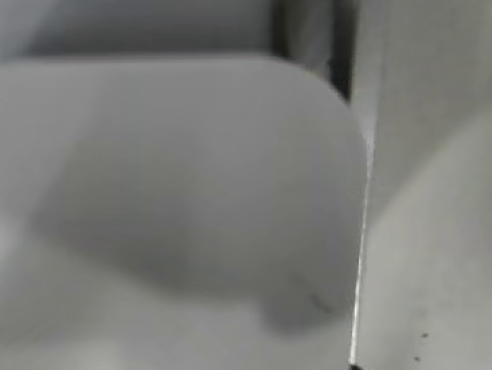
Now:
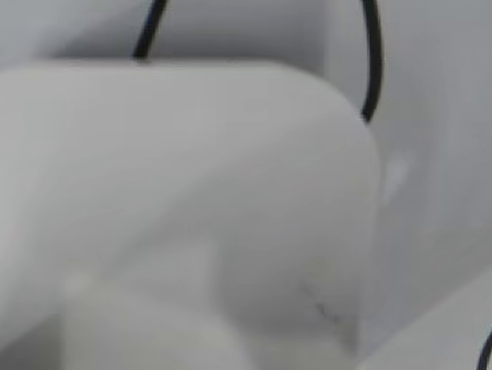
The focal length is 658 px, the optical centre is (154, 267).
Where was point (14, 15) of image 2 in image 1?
out of view
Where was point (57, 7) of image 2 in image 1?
out of view
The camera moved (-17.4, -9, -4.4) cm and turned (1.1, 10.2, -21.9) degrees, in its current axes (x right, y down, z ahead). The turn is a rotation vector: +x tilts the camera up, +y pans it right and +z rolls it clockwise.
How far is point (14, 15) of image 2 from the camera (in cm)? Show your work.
Match in image 1: out of view, so can't triangulate
Depth ≈ 9.9 cm
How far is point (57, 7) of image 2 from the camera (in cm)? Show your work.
Match in image 1: out of view, so can't triangulate
Depth ≈ 9.8 cm
